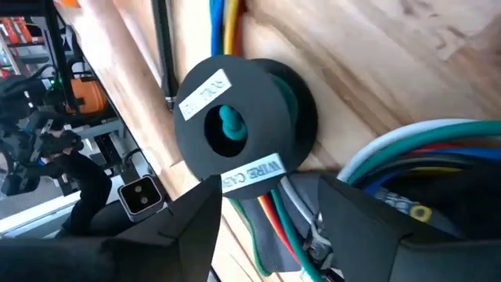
sideways move to the small black spool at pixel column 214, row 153: Left: 1.1 inches.
the small black spool depth along approach from fingertips: 0.7 inches.
the small black spool height off gripper centerline, wrist view: Up: 0.2 inches.
